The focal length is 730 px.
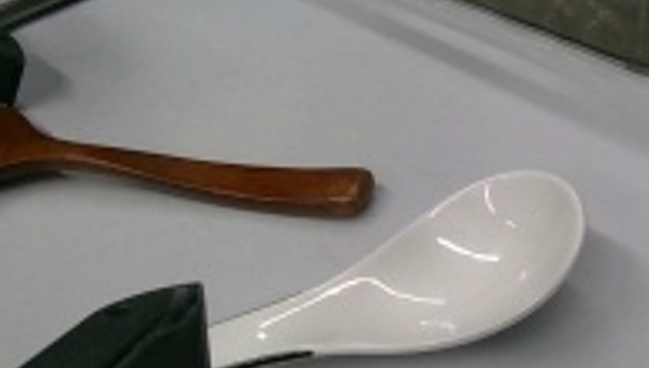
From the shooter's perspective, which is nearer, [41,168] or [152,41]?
[41,168]

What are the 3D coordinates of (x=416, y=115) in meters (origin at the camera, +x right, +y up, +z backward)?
(0.029, 0.021, -0.231)

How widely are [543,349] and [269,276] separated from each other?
7.6cm

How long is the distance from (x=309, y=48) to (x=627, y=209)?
5.51 inches

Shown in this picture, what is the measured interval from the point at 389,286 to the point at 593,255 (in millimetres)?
51

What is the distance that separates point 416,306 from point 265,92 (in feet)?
0.400

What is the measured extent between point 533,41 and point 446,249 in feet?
0.355

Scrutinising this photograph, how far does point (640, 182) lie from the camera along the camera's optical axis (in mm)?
184

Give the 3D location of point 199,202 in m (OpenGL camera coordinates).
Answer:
(-0.036, -0.006, -0.227)

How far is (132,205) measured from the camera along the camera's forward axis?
0.234 metres

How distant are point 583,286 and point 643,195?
3.5 centimetres

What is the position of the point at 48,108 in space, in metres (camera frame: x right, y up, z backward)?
(-0.096, 0.026, -0.290)

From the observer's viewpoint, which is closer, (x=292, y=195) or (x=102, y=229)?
(x=292, y=195)

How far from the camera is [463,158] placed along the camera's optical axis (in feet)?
0.688

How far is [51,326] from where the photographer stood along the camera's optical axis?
20.4 cm

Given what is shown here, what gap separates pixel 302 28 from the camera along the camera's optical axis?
0.952 feet

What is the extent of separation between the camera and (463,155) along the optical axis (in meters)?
0.210

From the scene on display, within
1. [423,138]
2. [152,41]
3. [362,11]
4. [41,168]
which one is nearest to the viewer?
[423,138]

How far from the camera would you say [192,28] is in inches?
12.24

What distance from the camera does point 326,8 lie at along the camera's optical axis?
297mm

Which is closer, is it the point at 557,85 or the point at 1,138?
the point at 557,85

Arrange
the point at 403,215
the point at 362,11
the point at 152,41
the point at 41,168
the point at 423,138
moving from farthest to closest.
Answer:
1. the point at 152,41
2. the point at 362,11
3. the point at 41,168
4. the point at 423,138
5. the point at 403,215

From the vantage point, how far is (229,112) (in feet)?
0.851
